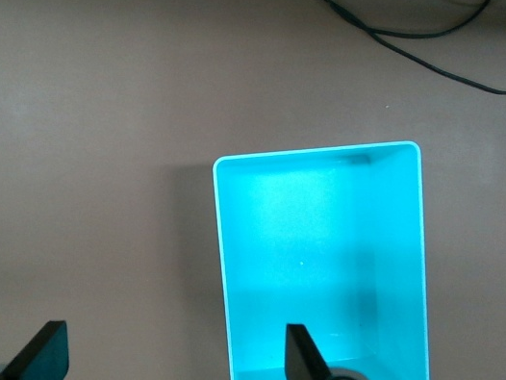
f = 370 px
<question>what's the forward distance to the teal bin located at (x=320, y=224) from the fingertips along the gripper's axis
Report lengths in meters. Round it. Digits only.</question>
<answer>0.36</answer>
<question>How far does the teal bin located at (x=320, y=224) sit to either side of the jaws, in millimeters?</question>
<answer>right by 178</answer>
